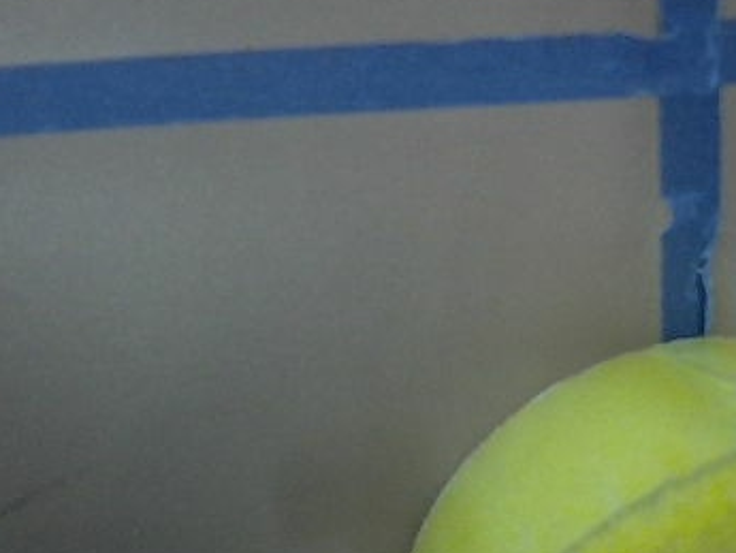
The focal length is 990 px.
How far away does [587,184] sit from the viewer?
156 millimetres

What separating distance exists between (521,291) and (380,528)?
46mm

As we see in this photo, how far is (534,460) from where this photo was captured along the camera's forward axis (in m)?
0.138

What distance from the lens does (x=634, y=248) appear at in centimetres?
15.8

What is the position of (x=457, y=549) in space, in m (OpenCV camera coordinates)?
(0.013, 0.039, 0.139)

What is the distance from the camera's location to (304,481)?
16.3 centimetres

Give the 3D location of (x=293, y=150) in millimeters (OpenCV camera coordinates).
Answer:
(-11, -19, 155)

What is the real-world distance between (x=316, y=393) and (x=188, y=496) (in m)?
0.027

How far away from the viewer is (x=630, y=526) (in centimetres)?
10.9

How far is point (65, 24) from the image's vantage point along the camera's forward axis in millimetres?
152

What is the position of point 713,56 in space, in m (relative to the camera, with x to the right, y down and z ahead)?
(0.054, -0.034, 0.154)

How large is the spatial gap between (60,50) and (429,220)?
60 mm

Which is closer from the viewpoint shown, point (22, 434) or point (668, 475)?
point (668, 475)

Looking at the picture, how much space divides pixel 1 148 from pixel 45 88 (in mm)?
11

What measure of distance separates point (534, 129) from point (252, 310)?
53 millimetres

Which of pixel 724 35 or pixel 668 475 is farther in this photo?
pixel 724 35

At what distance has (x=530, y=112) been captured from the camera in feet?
0.507

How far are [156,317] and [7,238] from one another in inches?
0.98

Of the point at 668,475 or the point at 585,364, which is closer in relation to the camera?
the point at 668,475

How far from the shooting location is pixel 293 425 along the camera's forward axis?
16.1 centimetres

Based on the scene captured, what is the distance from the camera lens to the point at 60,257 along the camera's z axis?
157mm
